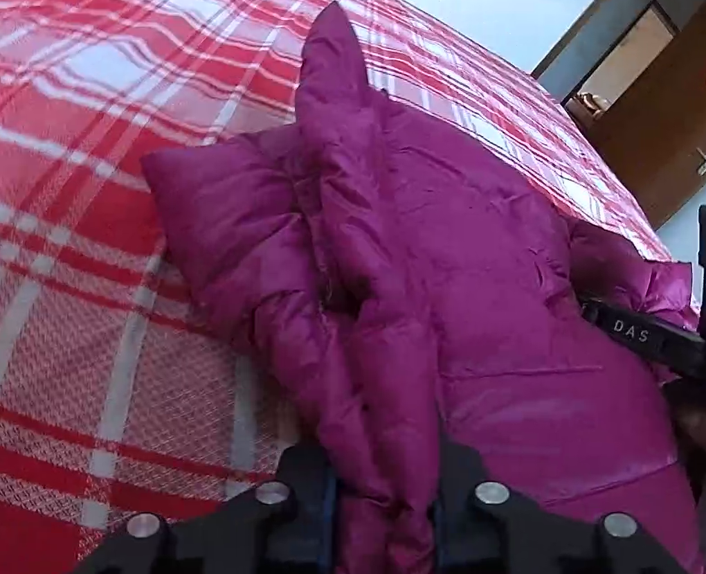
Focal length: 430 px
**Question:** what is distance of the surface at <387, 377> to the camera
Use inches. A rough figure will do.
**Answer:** Estimated at 4in.

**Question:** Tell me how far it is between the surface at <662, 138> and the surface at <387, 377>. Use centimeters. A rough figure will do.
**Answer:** They're about 270cm apart.

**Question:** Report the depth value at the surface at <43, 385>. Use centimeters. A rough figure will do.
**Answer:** It's 9cm away.

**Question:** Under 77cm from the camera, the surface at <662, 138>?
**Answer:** no

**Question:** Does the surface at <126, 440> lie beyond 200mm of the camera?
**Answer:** no

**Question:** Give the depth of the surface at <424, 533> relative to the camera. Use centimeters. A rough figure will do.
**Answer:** It's roughly 8cm from the lens.

